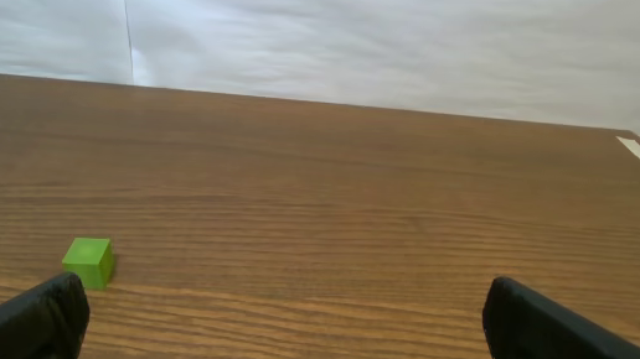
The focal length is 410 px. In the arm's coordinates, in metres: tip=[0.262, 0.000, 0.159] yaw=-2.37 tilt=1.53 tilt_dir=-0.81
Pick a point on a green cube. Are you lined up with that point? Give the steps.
Green cube: pixel (88, 260)
Going straight down, the gripper lands: below the image
Offset right in the image ≈ -0.134 m
Offset up in the image ≈ 0.152 m
Image right, in the arm's axes = (cos(yaw), sin(yaw)) = (cos(-2.37), sin(-2.37)) = (-0.717, -0.697)
Image up, in the arm's axes = (-sin(yaw), cos(yaw)) = (0.697, -0.717)
Move = offset right × image right + offset up × image up = -0.134 × (-0.717, -0.697) + 0.152 × (0.697, -0.717) = (0.202, -0.016) m
Goal = tip + move = (0.262, 0.000) + (0.202, -0.016) = (0.464, -0.016) m
Distance to move = √(0.202² + (-0.016)²) = 0.203 m
Lined up (within 0.02 m)? 0.203 ≥ 0.02, so no
